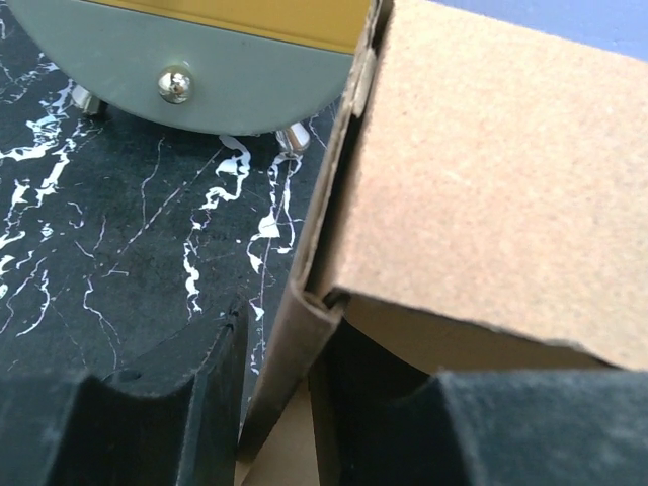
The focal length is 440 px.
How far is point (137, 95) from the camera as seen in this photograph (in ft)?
0.902

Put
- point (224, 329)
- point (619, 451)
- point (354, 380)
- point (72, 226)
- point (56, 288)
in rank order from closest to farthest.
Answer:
point (619, 451), point (354, 380), point (224, 329), point (56, 288), point (72, 226)

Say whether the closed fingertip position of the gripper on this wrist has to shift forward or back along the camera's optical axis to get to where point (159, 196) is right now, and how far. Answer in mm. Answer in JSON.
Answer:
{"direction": "forward", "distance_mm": 130}

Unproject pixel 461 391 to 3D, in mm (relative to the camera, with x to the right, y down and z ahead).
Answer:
(10, 11, 34)

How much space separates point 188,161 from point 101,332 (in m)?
0.139

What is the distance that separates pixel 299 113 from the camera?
0.923 feet

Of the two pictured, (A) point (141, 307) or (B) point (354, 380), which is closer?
(B) point (354, 380)

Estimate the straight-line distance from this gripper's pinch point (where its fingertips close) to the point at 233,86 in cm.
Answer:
17.1

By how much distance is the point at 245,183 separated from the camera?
302mm

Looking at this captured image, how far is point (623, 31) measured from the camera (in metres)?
0.486

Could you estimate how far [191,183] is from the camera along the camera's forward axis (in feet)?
0.957

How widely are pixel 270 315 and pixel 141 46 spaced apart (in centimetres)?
17.5

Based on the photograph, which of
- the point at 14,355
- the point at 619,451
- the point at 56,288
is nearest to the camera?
the point at 619,451

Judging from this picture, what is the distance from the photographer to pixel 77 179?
0.894 feet

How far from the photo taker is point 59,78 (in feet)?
1.090

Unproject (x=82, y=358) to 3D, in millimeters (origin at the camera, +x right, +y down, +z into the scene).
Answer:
(-119, 57, 203)

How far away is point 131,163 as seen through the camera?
292 mm

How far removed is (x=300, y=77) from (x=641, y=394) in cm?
25.5

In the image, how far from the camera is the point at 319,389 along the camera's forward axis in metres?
0.105

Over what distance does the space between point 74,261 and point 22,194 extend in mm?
66

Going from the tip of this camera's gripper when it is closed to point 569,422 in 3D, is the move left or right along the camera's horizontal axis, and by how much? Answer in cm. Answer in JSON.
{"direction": "right", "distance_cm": 3.5}

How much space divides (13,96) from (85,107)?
6.4 centimetres

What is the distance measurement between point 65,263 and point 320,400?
0.197 metres

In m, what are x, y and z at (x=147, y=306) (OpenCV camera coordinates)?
(-0.096, 0.034, 0.228)

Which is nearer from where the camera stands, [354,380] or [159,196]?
[354,380]

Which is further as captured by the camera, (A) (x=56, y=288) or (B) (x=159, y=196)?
(B) (x=159, y=196)

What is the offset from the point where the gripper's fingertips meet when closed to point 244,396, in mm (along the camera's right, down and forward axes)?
(-22, 56, 61)
